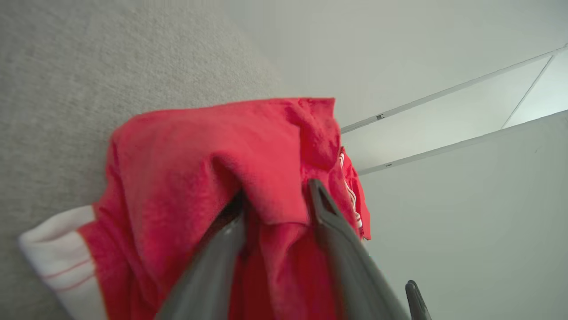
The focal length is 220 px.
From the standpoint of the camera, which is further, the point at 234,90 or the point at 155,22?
the point at 234,90

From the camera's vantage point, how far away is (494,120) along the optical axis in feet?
3.660

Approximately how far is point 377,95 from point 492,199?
72.5 cm

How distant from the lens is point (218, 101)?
0.178 meters

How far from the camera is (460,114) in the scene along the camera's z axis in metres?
1.133

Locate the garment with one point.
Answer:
(186,169)

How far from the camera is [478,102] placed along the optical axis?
1080 mm

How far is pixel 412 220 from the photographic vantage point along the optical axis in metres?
1.115

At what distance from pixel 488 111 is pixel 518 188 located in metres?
0.418

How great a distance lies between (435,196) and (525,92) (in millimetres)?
664

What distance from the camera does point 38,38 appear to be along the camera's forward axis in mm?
86

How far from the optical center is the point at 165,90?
0.136 metres

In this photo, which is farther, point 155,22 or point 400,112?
point 400,112

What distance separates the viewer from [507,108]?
1064 millimetres

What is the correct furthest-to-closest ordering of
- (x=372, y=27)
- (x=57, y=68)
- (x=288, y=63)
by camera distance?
(x=288, y=63) > (x=372, y=27) > (x=57, y=68)

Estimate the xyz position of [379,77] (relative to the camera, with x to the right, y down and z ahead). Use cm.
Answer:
(38.6, -30.7, 86.6)

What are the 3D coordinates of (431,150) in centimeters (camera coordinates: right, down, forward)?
(80.3, -2.0, 116.8)

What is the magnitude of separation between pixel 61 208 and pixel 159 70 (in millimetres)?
93
